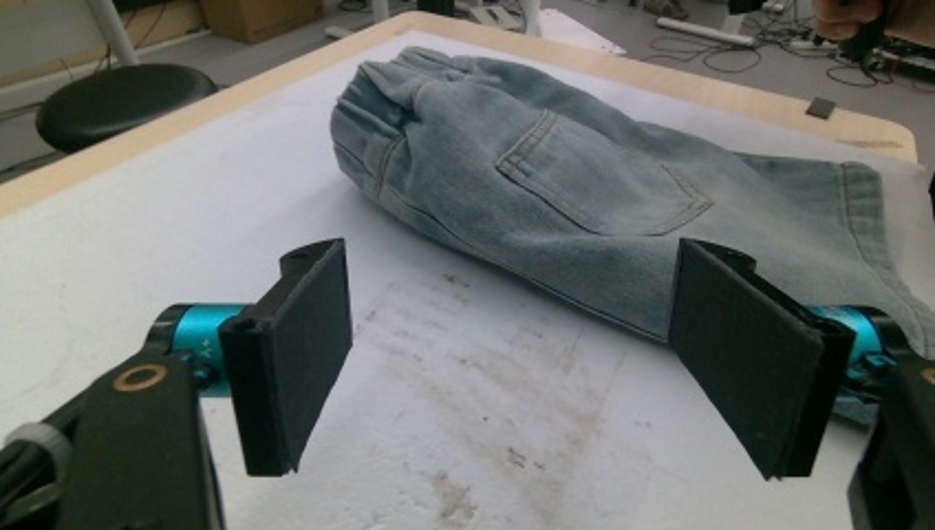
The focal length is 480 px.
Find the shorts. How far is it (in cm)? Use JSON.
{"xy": [552, 188], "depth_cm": 25.0}
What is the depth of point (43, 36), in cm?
134.7
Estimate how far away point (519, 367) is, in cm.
22.9
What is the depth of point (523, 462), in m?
0.196
